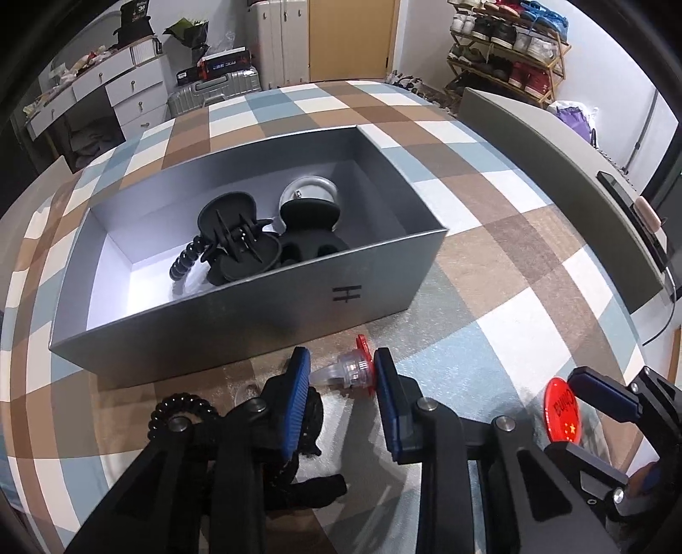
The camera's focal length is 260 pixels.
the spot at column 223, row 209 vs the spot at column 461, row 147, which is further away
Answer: spot at column 461, row 147
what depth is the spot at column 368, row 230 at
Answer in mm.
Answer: 156
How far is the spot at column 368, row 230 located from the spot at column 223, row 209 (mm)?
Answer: 85
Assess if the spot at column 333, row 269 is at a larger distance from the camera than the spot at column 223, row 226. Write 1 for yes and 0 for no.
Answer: 0
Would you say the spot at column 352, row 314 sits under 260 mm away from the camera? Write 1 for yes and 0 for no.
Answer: 1
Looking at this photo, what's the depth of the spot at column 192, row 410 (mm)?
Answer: 108
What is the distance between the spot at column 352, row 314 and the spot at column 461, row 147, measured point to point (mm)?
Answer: 269
